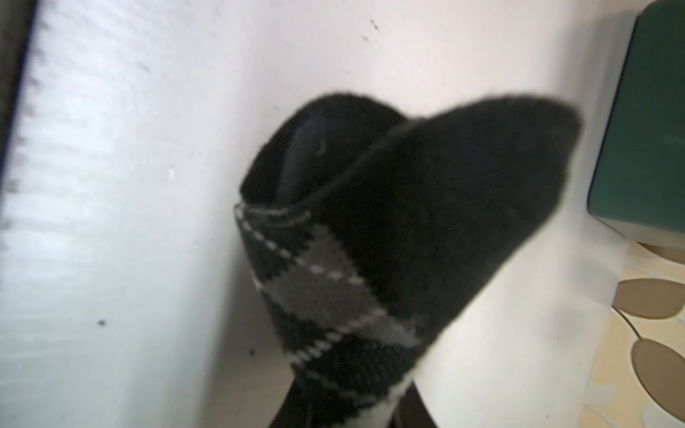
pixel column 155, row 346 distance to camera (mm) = 72
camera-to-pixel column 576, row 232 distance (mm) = 264
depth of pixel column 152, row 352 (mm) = 72
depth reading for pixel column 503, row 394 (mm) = 228
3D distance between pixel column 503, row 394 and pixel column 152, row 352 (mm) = 285
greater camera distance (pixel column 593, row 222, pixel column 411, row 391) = pixel column 593, row 222
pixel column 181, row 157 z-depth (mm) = 67
